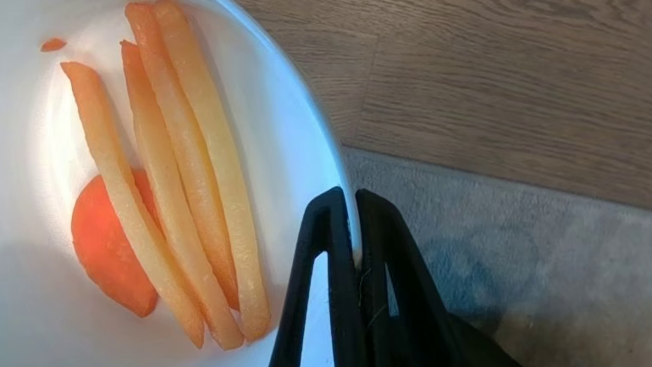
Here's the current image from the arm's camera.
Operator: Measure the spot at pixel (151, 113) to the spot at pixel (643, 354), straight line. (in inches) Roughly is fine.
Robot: Roughly 35 in in a straight line.
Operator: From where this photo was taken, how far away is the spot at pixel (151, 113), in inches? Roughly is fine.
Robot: Maybe 5 in.
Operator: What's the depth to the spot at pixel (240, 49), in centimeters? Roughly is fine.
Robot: Roughly 13 cm.
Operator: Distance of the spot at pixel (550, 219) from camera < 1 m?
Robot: Yes.
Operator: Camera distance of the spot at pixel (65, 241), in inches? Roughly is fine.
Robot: Somewhere near 6 in.
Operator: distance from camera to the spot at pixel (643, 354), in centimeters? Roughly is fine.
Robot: That's 81 cm.
